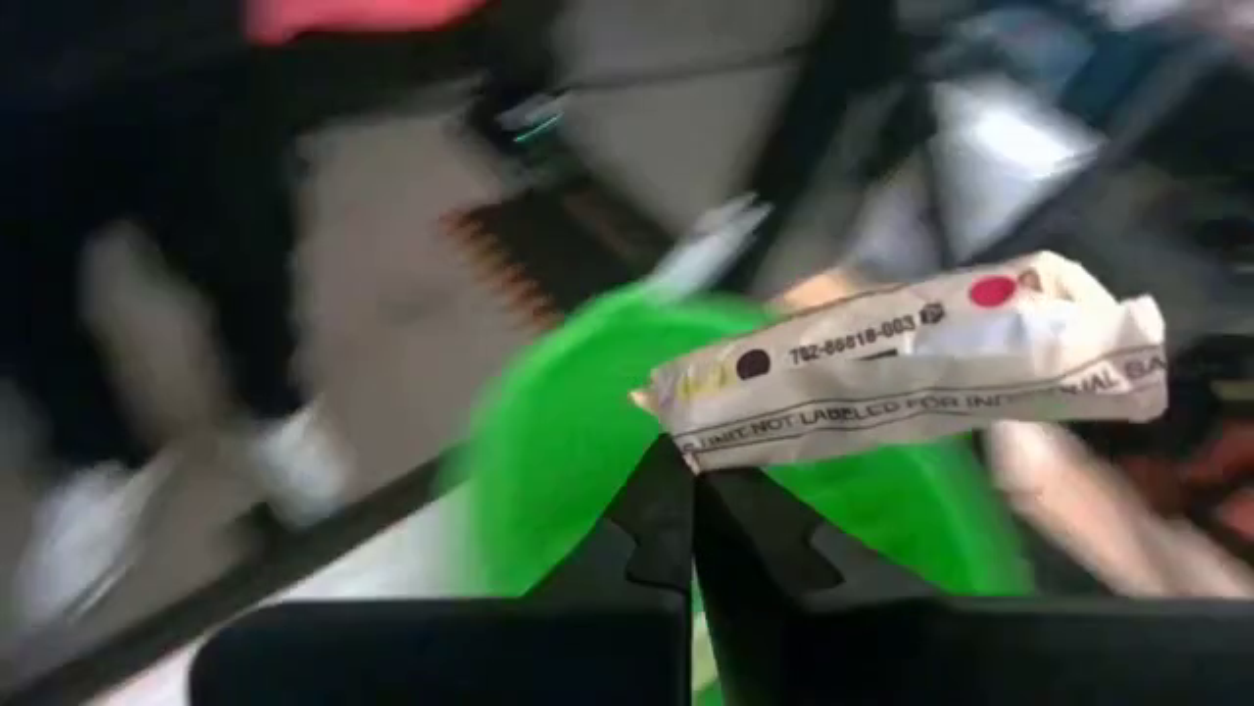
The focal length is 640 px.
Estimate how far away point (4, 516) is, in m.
0.940
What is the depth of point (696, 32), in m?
2.974
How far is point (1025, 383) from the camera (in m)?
0.083
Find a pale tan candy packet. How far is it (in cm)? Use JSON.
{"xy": [921, 373], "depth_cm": 8.5}
